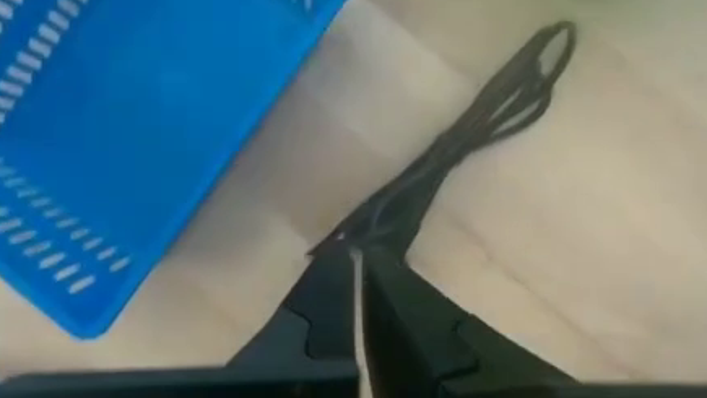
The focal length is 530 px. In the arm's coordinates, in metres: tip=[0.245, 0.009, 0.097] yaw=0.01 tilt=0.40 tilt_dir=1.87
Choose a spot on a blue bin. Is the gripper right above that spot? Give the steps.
Blue bin: pixel (134, 10)
Where the gripper would land: (374, 230)
Error right in the image ≈ -0.103 m
Error up in the image ≈ 0.093 m
Image right, in the arm's axes = (cos(yaw), sin(yaw)) = (cos(0.01), sin(0.01)) = (1.000, 0.010)
Image up, in the arm's axes = (-sin(yaw), cos(yaw)) = (-0.010, 1.000)
Move = error right × image right + error up × image up = -0.103 × (1.000, 0.010) + 0.093 × (-0.010, 1.000) = (-0.104, 0.092) m
New position = tip + move = (0.245, 0.009) + (-0.104, 0.092) = (0.141, 0.101) m
Length of the move = √((-0.104)² + 0.092²) = 0.139 m
Lined up (within 0.02 m)? 0.139 ≥ 0.02, so no
